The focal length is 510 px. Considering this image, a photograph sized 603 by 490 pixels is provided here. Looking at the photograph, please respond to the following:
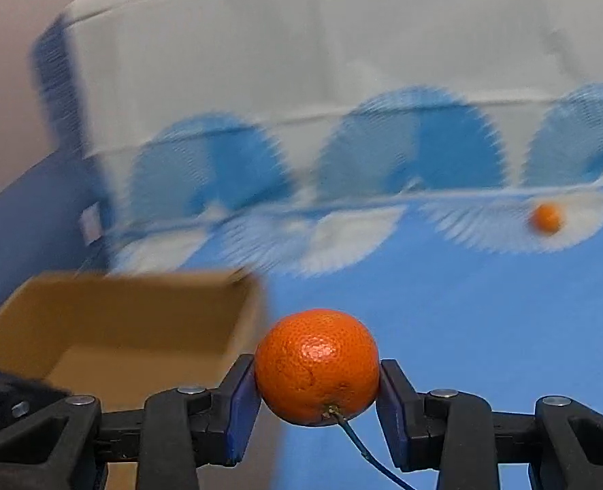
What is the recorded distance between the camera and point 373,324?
53.4 centimetres

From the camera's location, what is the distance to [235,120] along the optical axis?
70.8cm

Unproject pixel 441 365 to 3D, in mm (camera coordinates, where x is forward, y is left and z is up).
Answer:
(464, -133, -114)

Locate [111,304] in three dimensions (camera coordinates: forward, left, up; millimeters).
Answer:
(493, 194, -60)

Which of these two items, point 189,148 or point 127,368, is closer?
point 127,368

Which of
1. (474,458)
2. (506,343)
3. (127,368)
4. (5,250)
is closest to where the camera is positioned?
(474,458)

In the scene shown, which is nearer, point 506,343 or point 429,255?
point 506,343

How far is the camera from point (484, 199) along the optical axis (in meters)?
0.68

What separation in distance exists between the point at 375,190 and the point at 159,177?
0.32 metres

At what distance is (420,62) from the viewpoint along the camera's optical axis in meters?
0.64

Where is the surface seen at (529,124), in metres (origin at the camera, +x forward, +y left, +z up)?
(0.644, -0.315, 0.169)

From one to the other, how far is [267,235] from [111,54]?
0.37 metres

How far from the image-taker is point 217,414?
10.0 centimetres

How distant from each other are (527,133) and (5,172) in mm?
1088

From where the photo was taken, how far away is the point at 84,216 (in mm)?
730

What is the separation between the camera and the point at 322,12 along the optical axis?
637 millimetres

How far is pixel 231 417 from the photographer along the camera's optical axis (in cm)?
10.2

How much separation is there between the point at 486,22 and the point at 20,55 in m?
0.89

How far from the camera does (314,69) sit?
2.188 ft

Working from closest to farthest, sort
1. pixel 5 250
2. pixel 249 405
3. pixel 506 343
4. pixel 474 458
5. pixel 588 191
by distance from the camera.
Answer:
pixel 474 458 → pixel 249 405 → pixel 506 343 → pixel 5 250 → pixel 588 191

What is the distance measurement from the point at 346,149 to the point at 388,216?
0.11 m

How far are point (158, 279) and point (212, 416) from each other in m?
0.38

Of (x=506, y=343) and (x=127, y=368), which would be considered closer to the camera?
(x=506, y=343)
